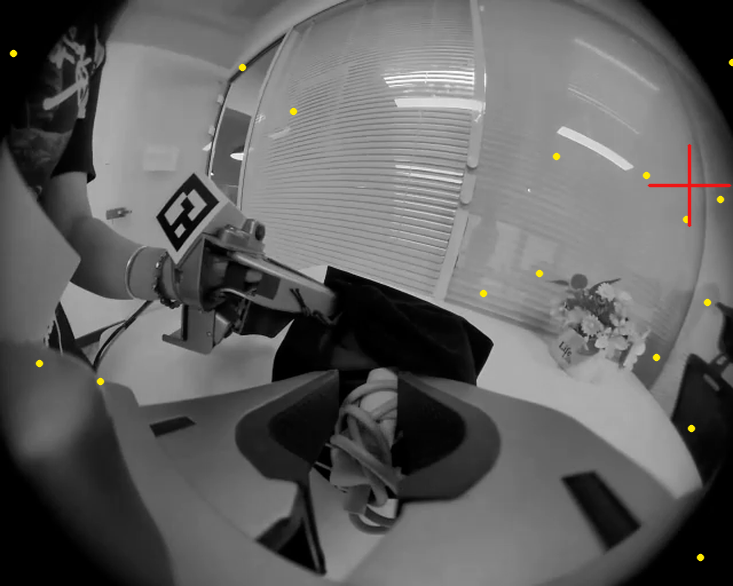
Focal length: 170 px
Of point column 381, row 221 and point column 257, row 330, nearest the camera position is point column 257, row 330.
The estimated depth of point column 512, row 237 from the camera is three hundred fifty-eight millimetres.
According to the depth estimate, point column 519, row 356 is two hundred sixty-seven millimetres from the camera.
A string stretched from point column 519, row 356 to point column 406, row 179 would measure five hundred twenty-five millimetres.
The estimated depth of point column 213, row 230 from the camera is one hundred eight millimetres.
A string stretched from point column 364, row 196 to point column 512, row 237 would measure four hundred forty-three millimetres.
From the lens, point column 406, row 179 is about four hundred forty-four millimetres away.
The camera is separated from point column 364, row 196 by five hundred eleven millimetres.
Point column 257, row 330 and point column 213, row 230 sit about one hundred thirteen millimetres from each other.
